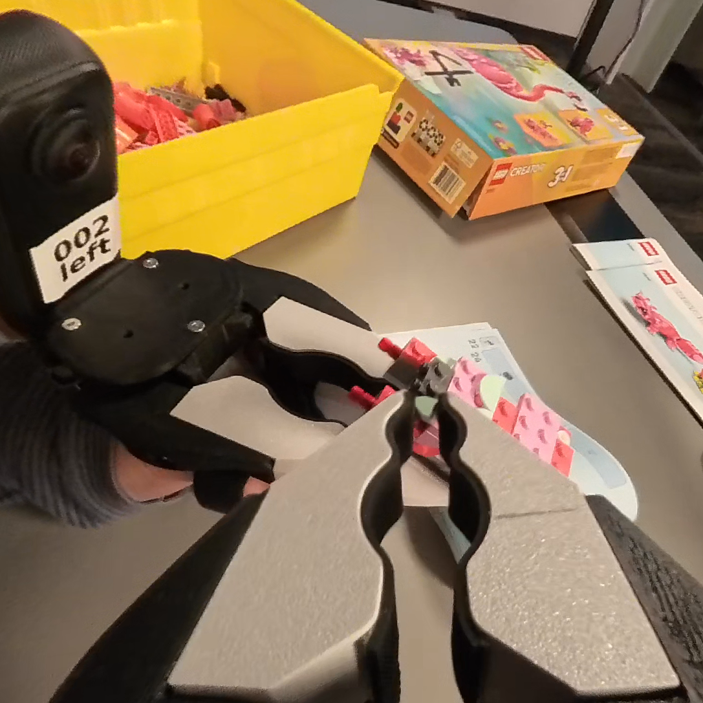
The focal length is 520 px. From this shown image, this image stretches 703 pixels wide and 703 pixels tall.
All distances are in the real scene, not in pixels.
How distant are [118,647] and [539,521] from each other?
65mm

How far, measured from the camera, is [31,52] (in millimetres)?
162

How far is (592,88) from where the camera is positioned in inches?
121.62

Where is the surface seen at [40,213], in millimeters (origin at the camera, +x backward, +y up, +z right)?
(-181, 37, -89)

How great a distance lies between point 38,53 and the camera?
16.3 centimetres

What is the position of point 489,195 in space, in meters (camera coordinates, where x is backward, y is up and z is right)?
(-0.496, 0.136, 0.133)

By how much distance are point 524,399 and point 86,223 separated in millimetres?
158

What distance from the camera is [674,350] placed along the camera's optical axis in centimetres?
44.1

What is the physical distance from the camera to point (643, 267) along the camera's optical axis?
520 mm

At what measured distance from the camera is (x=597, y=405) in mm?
380

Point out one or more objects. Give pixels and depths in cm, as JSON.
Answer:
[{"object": "yellow bin", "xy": [246, 171], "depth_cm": 36.1}, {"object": "dark grey brick", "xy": [438, 376], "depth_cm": 15.7}, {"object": "toy box", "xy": [508, 130], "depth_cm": 50.6}]

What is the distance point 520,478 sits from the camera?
9.4 cm

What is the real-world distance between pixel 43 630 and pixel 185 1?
0.488 metres

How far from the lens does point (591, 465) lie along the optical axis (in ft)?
0.974

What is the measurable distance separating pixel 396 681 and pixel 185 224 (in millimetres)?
286
